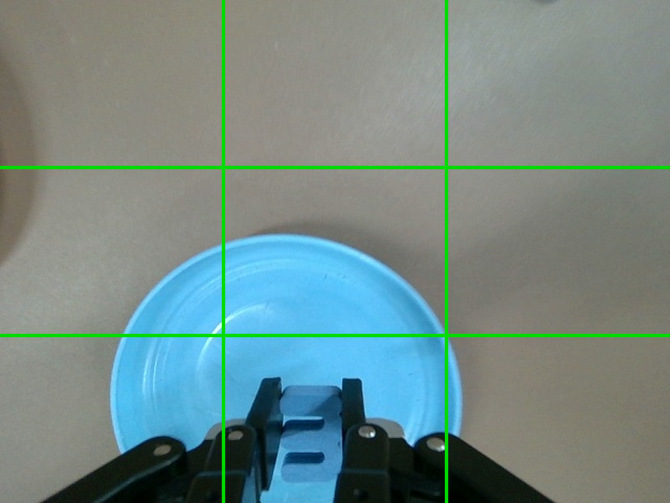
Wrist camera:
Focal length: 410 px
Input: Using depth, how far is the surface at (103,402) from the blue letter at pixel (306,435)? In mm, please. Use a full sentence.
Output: The blue letter at pixel (306,435) lies at a distance from the surface at (103,402) of about 180 mm.
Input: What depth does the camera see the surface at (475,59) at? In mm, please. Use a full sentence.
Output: The estimated depth of the surface at (475,59) from the camera is 226 mm.
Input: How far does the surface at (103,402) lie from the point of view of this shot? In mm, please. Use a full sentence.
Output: In camera coordinates, the surface at (103,402) has a depth of 256 mm.
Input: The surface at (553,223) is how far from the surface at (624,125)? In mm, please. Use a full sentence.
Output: The straight-line distance between the surface at (624,125) and the surface at (553,223) is 68 mm.
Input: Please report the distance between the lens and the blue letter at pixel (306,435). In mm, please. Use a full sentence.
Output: Relative to the camera, the blue letter at pixel (306,435) sits at a depth of 145 mm.
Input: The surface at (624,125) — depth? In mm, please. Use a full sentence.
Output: In this image, the depth of the surface at (624,125) is roughly 230 mm.
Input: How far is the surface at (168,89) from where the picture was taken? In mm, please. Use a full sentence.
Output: The surface at (168,89) is at a depth of 230 mm.
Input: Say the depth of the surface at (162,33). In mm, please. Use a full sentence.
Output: The depth of the surface at (162,33) is 226 mm.
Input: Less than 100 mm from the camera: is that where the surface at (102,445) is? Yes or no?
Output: no
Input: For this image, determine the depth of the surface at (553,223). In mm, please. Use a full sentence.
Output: From the lens, the surface at (553,223) is about 238 mm away.
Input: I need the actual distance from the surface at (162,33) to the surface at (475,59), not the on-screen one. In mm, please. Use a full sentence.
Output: A string stretched from the surface at (162,33) to the surface at (475,59) would measure 177 mm.
